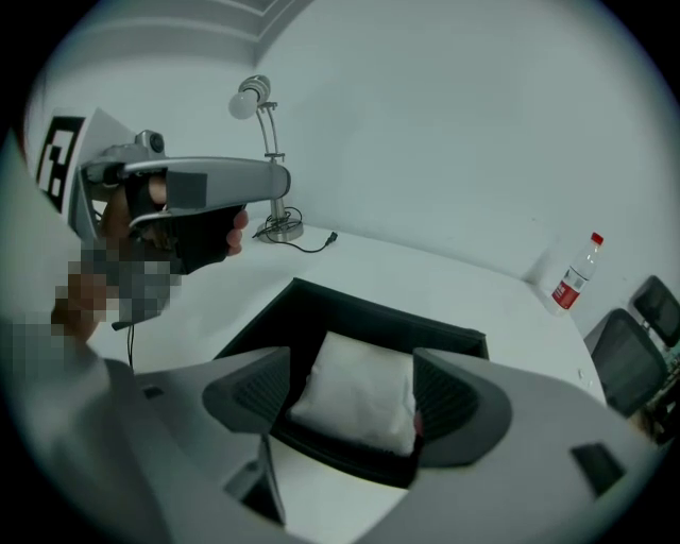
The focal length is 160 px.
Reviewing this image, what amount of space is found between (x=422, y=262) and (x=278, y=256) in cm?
37.2

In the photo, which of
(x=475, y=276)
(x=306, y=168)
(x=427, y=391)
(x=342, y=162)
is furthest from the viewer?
(x=306, y=168)

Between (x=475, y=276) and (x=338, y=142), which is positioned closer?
(x=475, y=276)

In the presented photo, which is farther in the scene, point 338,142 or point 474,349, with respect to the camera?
point 338,142

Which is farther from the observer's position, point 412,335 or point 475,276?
point 475,276

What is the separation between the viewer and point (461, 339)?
0.393 ft

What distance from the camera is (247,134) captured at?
478 mm

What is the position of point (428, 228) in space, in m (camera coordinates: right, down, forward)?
(0.247, -0.121, 0.424)

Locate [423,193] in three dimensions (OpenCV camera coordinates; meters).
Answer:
(0.217, -0.208, 0.384)

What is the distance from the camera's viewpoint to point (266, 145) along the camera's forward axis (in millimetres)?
333

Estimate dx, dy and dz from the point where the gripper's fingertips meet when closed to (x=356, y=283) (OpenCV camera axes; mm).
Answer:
(34, -28, 219)

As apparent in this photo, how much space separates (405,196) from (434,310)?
0.32 m

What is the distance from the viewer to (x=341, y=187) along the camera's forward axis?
1.580 feet

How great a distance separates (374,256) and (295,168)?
1.426 feet

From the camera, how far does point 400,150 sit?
35.2 centimetres

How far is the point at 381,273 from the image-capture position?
0.35 meters

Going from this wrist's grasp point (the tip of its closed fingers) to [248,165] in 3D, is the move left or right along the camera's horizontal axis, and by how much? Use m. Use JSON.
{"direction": "left", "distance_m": 0.048}

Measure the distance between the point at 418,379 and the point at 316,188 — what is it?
0.58m

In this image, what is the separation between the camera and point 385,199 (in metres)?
0.44

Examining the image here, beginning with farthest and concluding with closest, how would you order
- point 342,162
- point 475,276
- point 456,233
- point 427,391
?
point 342,162 > point 456,233 > point 475,276 > point 427,391

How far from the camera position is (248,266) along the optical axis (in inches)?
14.19

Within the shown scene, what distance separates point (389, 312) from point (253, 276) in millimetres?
308

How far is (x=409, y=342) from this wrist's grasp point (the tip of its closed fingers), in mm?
83

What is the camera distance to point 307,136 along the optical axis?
0.43 meters

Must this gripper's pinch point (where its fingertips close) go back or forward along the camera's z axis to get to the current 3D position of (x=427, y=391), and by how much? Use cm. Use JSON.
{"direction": "back", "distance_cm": 4.2}

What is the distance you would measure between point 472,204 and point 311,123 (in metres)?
0.54

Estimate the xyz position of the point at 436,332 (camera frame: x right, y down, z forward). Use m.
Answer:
(0.083, 0.055, 0.127)
